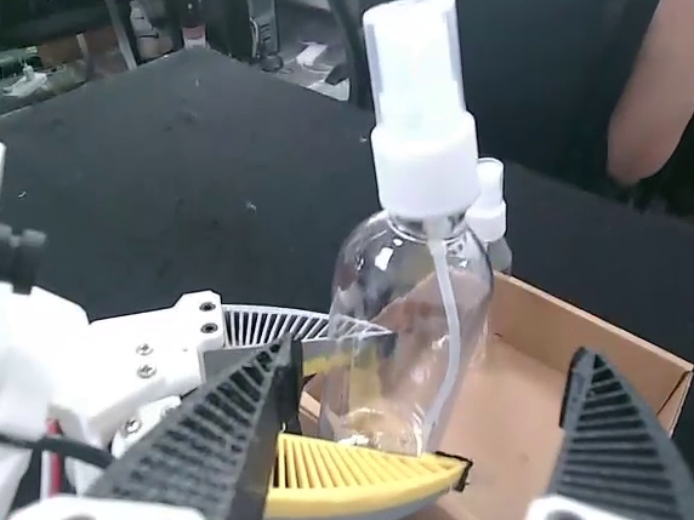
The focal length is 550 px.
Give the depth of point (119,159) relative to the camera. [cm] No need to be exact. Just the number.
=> 50
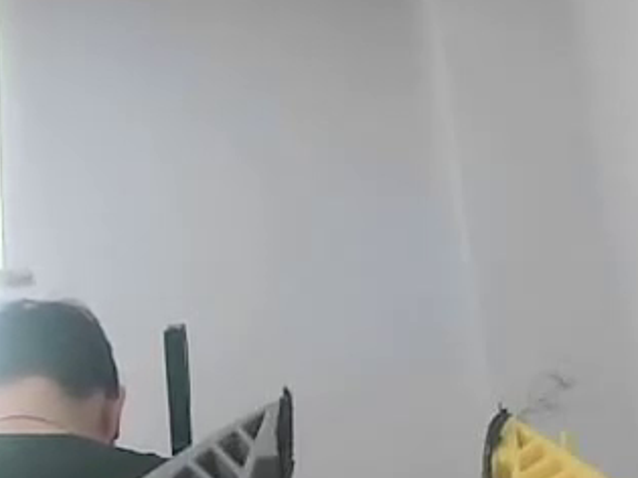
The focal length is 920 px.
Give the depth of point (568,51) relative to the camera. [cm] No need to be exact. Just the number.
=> 173
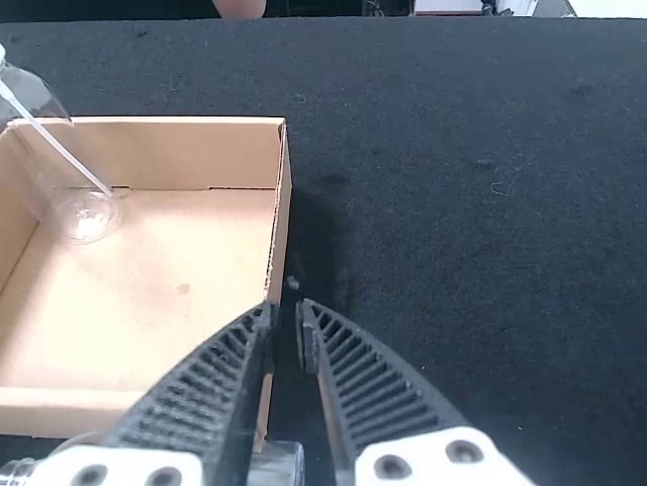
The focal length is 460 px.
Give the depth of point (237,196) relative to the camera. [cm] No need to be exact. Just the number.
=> 28
